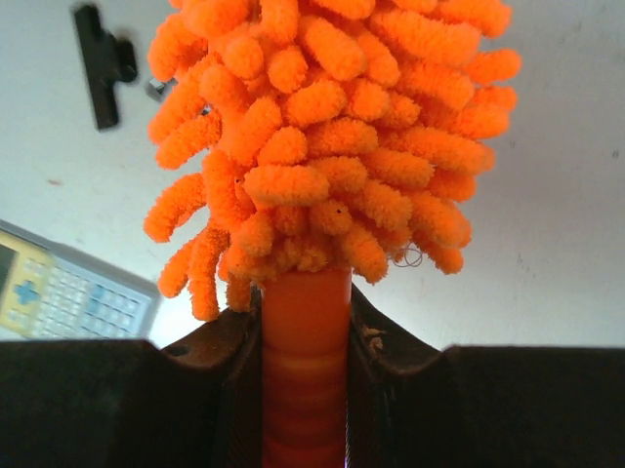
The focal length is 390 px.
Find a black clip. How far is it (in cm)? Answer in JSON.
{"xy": [109, 60], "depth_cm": 30.6}
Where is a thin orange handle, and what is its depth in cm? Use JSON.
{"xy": [305, 304], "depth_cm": 9.1}
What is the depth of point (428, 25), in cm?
7.4
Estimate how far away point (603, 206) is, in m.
0.297
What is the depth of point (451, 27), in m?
0.073
